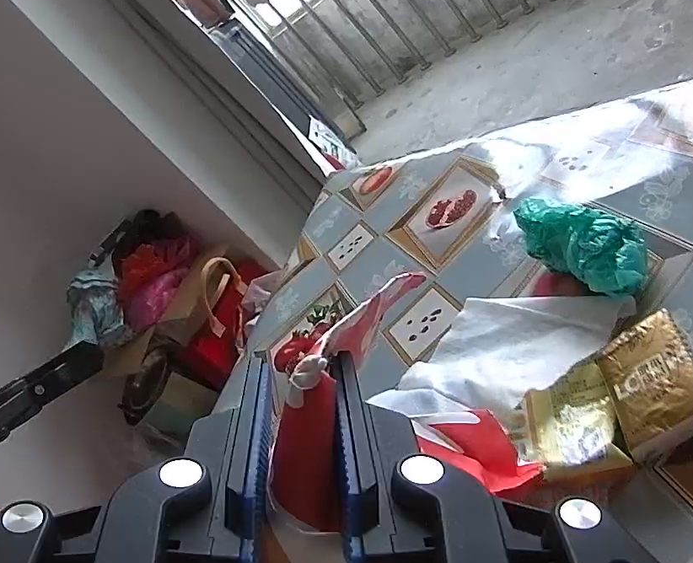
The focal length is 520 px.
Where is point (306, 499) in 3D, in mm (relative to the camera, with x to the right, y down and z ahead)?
(-7, 43, 97)

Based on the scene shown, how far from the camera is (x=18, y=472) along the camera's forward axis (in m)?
1.300

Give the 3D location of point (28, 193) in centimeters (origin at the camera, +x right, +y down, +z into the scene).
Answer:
(-102.5, -27.5, 144.2)

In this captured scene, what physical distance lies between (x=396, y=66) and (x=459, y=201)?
212.4cm

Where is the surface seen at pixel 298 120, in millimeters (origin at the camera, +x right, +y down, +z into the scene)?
(-162, -565, 1761)

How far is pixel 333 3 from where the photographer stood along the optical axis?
2231 mm

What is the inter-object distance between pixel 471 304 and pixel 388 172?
330 millimetres

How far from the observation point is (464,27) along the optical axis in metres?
2.161

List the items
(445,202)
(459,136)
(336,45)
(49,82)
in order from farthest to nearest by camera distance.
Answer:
(336,45), (459,136), (49,82), (445,202)

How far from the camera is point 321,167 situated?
1.546m

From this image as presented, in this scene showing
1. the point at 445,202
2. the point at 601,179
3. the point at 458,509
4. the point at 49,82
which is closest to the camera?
the point at 458,509

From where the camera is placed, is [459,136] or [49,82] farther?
[459,136]

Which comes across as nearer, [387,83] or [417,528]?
[417,528]

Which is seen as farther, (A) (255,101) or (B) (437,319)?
(A) (255,101)

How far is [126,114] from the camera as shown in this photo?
121.4 centimetres

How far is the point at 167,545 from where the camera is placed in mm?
65

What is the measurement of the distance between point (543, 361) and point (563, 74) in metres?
1.481

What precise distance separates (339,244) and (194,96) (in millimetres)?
988

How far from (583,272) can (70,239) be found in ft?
5.253

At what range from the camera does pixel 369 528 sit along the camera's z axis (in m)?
0.073

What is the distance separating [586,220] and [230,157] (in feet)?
4.239

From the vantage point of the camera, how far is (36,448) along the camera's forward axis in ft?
4.472

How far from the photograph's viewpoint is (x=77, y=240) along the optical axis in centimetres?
152.6
